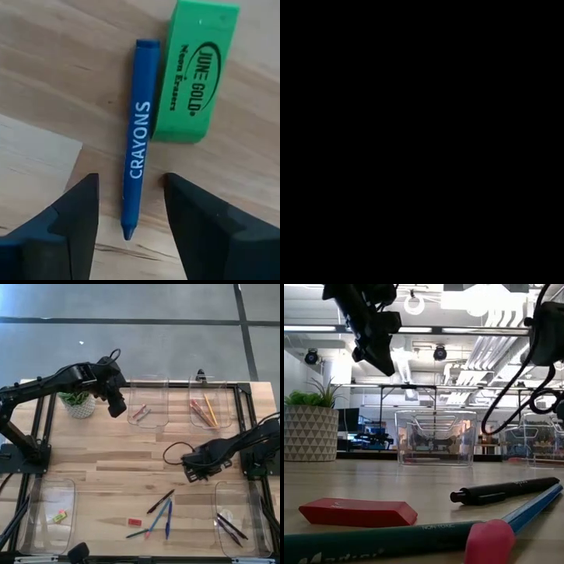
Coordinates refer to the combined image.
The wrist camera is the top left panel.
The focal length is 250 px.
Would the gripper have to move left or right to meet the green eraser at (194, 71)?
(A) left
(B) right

B

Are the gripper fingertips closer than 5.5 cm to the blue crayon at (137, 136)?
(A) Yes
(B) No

A

